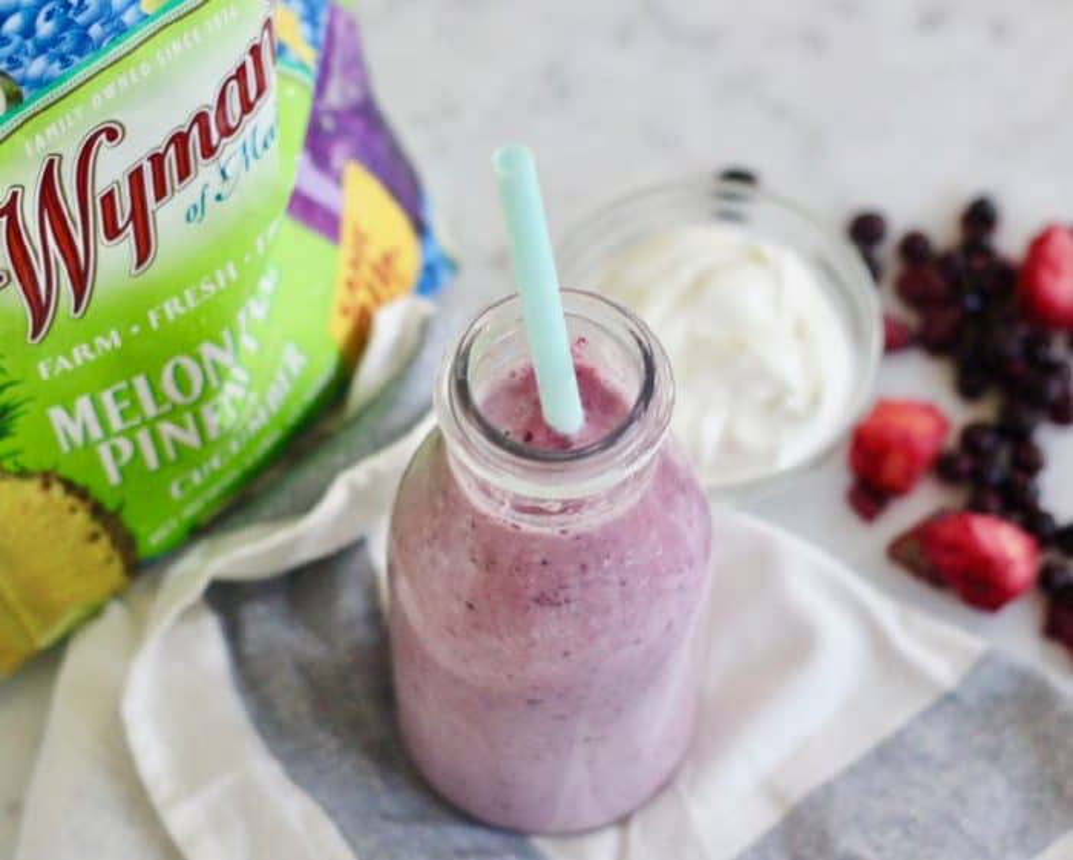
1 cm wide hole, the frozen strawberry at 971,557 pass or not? no
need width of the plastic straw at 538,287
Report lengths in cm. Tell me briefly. Approximately 0.7 cm.
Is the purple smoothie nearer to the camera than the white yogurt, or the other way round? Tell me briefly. Should be the purple smoothie.
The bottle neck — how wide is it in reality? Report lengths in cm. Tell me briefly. The bottle neck: about 4.5 cm.
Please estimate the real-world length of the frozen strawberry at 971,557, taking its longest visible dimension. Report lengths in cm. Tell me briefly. 3.7 cm, roughly.
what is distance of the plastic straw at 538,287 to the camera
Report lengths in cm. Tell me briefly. 51.6 cm.
